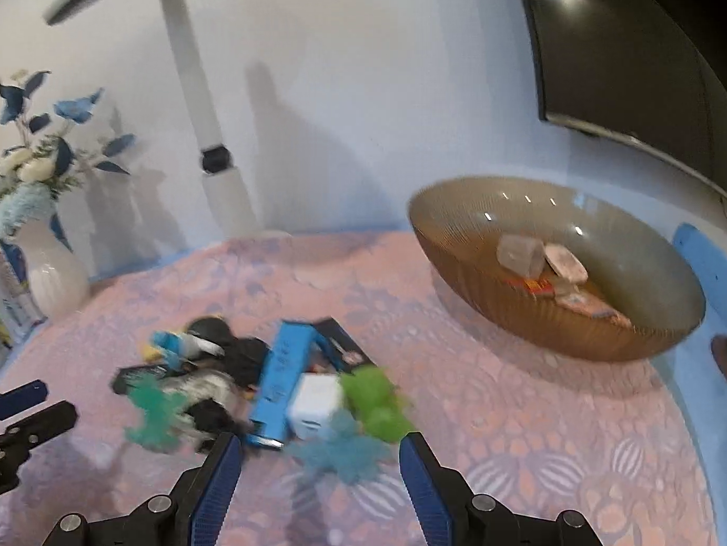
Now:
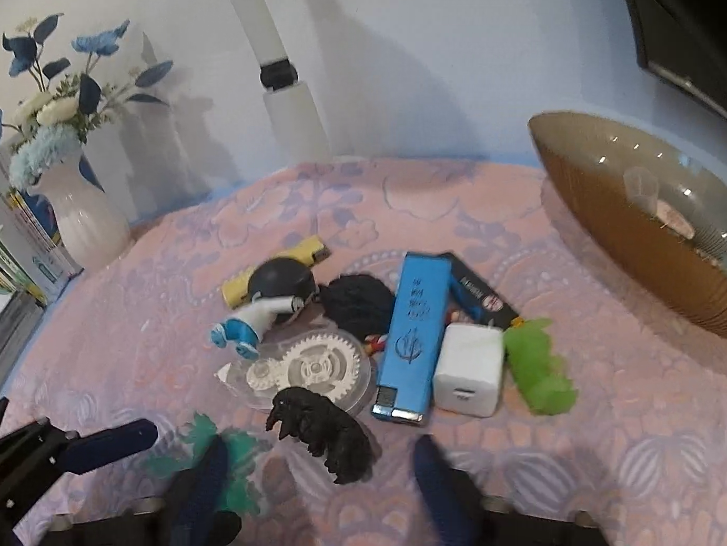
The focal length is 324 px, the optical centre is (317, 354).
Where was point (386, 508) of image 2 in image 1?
[252, 509]
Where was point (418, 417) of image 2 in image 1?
[278, 444]
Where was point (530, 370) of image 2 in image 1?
[363, 406]
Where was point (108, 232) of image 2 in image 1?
[70, 288]
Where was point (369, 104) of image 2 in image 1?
[294, 182]
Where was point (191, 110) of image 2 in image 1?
[147, 180]
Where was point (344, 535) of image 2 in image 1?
[222, 528]
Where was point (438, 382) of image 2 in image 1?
[289, 416]
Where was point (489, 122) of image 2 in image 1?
[401, 193]
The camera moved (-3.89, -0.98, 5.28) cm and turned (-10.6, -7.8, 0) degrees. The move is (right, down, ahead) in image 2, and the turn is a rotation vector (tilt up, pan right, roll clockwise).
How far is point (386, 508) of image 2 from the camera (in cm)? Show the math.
Same point in image 1: (252, 509)
Lens distortion: too large to triangulate
Depth ≈ 11.6 cm
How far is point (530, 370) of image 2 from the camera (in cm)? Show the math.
Same point in image 1: (363, 406)
Lens distortion: too large to triangulate
Depth ≈ 10.9 cm
